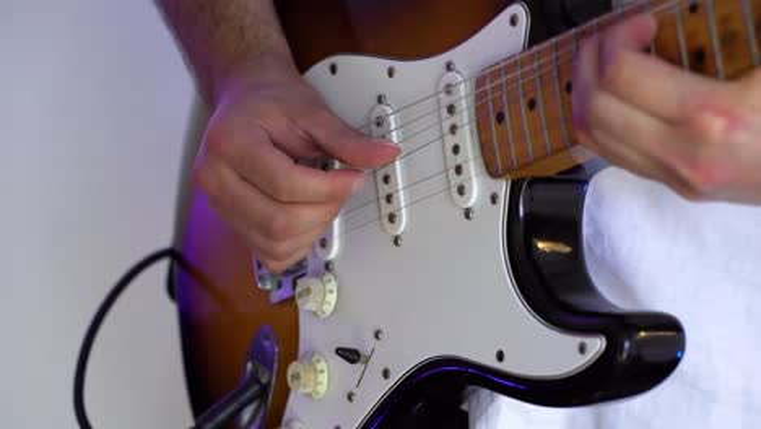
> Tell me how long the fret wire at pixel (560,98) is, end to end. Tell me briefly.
Around 53 millimeters long.
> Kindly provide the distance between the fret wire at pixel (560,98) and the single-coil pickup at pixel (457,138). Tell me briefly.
Straight line: 86 millimeters.
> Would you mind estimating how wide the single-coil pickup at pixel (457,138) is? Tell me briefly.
Around 16 millimeters across.
